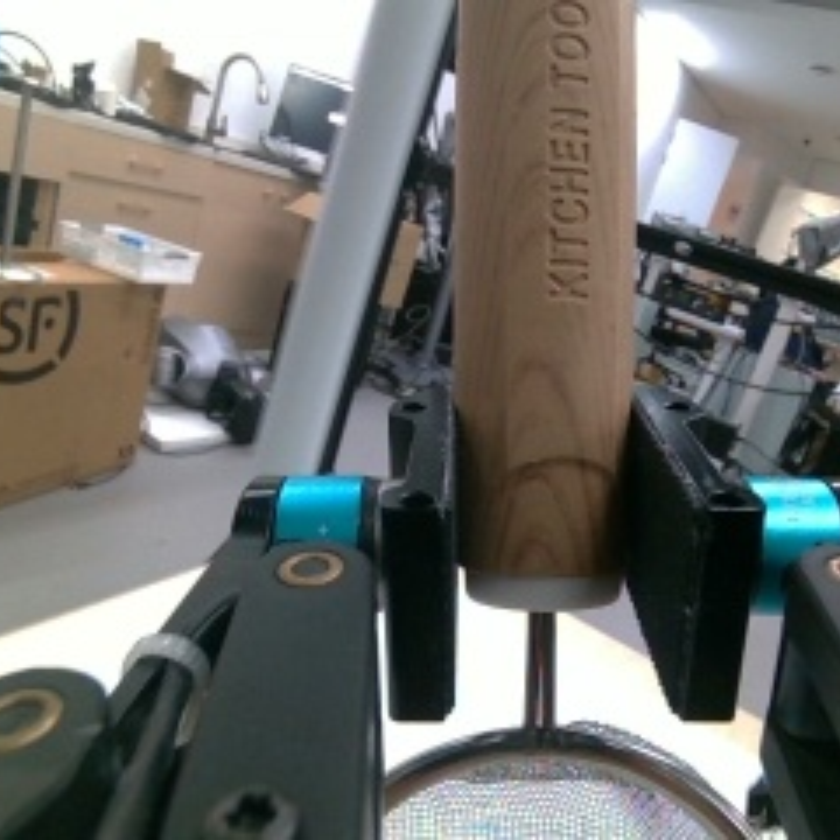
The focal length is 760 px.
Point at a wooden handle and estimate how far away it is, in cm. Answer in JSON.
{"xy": [544, 61], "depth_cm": 8.5}
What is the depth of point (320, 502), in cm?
8.0
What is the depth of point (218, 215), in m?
3.086
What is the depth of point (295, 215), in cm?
319.3
